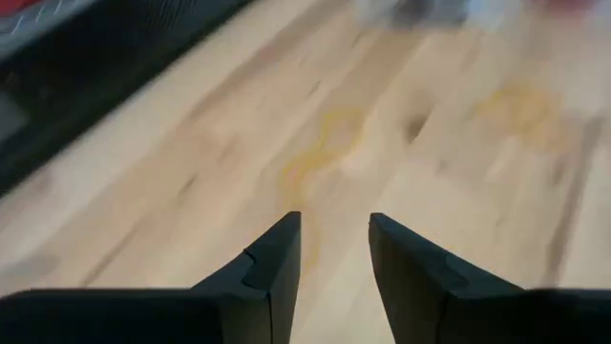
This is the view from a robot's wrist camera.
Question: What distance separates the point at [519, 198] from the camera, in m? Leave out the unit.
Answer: 0.239

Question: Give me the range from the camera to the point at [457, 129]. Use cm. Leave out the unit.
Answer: 27.1

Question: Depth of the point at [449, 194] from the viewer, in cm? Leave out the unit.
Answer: 23.9

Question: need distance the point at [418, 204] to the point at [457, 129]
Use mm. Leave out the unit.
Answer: 88

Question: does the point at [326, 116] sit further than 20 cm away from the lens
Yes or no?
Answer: Yes.

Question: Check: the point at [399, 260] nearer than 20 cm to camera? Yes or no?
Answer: Yes.

